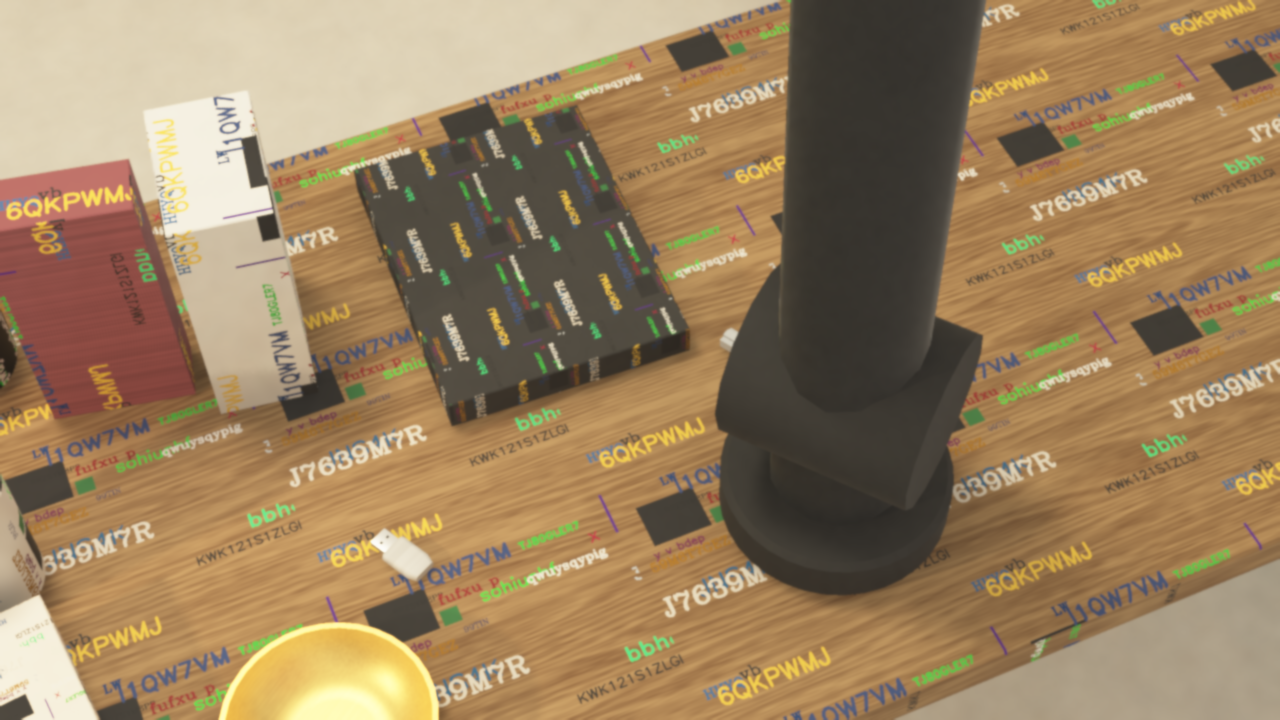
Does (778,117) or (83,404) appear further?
(778,117)

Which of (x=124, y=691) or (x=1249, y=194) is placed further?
(x=1249, y=194)

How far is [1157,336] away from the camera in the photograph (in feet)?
4.069

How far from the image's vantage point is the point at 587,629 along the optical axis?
1.123 meters

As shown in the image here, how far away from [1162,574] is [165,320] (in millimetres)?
602

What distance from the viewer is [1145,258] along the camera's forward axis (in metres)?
1.277

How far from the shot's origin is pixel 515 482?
118.0cm

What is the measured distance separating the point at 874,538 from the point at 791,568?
1.98 inches

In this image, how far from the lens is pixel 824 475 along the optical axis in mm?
1067

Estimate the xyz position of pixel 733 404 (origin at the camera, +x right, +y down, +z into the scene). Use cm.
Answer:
(5.0, 2.4, 105.2)

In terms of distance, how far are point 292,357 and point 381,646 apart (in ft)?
0.644

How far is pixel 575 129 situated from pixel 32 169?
118.8cm

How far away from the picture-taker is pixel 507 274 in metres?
1.242

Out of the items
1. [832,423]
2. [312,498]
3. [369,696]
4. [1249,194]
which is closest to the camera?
[832,423]

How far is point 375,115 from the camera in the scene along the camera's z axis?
234.0 centimetres

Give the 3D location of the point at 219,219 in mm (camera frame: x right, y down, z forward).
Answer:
(-230, -77, 1075)

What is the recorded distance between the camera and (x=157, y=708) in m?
1.095
